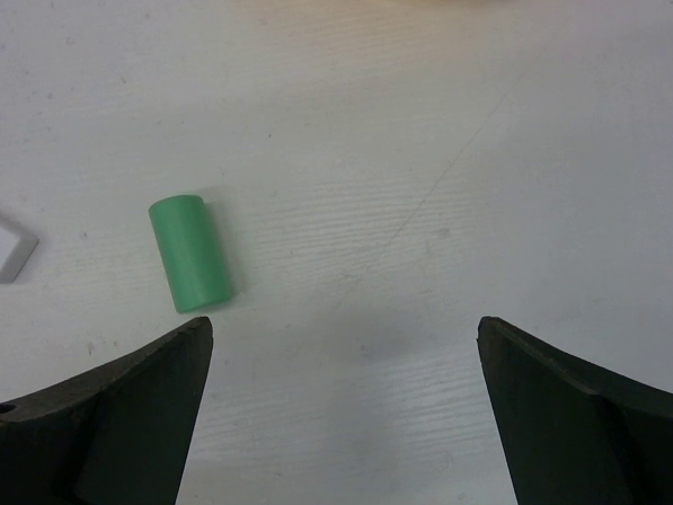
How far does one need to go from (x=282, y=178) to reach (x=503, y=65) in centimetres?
14.3

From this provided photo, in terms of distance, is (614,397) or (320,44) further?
(320,44)

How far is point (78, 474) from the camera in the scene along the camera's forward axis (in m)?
0.076

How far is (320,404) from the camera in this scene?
24.4cm

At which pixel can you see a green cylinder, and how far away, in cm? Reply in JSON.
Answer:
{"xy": [191, 253], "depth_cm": 22.9}

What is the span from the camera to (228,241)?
0.831 feet

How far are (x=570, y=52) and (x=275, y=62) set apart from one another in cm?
17.2

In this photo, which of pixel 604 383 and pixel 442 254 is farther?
pixel 442 254

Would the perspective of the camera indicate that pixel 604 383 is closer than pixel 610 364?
Yes

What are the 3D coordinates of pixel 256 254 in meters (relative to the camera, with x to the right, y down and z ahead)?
(-0.045, 0.001, 0.252)

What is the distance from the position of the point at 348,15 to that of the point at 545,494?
0.840 feet

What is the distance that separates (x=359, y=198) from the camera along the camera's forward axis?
252 mm

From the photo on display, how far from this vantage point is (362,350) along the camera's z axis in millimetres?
246

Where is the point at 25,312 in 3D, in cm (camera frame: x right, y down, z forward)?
(-17.7, 3.4, 25.5)

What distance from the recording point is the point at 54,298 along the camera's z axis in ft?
0.836

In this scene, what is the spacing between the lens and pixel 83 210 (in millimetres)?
258

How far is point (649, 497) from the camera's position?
64mm

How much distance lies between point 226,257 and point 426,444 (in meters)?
0.153
